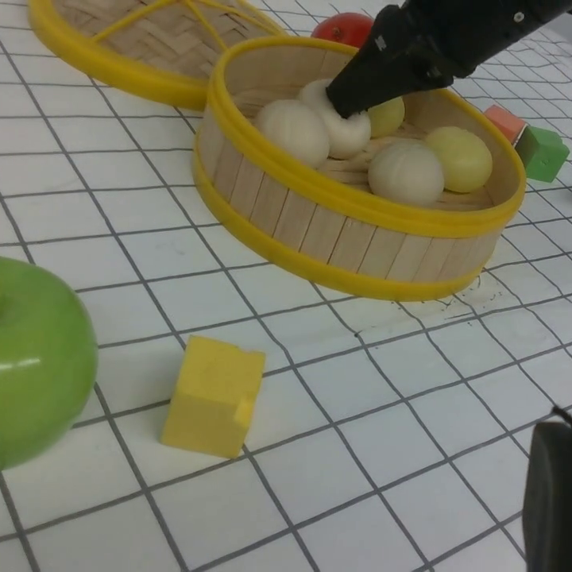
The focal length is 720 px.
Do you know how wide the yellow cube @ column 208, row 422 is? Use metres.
Looks like 0.034 metres.

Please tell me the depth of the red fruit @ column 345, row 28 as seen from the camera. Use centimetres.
It's 56.2 centimetres away.

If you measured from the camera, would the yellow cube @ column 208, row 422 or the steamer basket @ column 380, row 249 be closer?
That's the yellow cube.

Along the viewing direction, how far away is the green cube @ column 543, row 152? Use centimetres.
62.4 centimetres.

